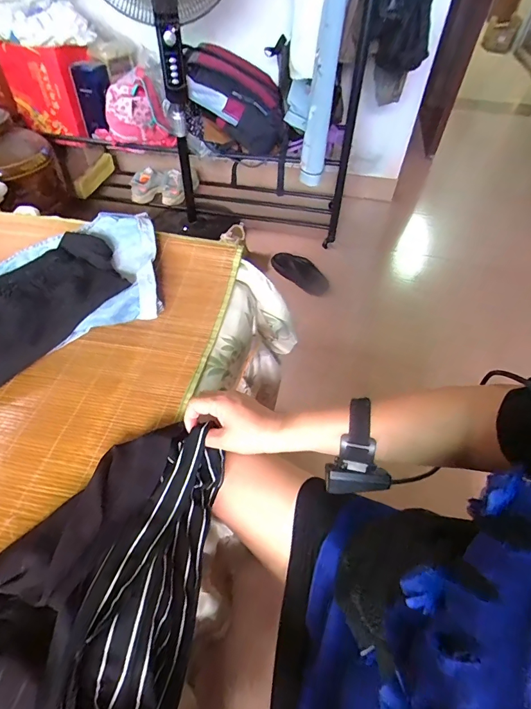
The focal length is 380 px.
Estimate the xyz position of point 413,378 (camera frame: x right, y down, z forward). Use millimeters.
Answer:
(716, 113, 1887)

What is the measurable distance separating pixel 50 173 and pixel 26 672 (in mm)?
1617

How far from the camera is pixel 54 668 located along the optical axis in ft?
1.027

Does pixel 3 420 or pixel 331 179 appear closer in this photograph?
pixel 3 420

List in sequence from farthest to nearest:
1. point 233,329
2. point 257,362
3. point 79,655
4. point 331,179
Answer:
point 331,179 > point 257,362 > point 233,329 > point 79,655

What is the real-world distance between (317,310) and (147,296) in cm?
99.1

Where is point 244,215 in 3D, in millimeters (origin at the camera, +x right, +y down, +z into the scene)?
(-98, -635, 1725)

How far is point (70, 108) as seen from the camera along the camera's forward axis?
4.645 ft

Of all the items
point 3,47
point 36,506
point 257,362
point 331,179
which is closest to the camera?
point 36,506

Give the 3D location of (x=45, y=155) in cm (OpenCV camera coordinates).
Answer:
(-81.8, -74.0, 137.2)

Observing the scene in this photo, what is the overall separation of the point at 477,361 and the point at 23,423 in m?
1.944

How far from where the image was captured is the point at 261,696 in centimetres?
73.6

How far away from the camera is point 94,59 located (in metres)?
1.368

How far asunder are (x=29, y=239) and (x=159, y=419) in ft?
1.683

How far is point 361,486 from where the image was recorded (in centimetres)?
43.8

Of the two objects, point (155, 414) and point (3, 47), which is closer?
point (155, 414)

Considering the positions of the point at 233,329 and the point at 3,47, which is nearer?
the point at 233,329

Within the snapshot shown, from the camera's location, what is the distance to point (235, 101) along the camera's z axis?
1.296 m

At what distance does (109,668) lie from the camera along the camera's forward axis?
1.058 ft

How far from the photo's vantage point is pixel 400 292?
1.820 m

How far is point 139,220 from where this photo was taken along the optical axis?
701 millimetres

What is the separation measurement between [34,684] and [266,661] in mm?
605

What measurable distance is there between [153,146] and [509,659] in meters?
1.676
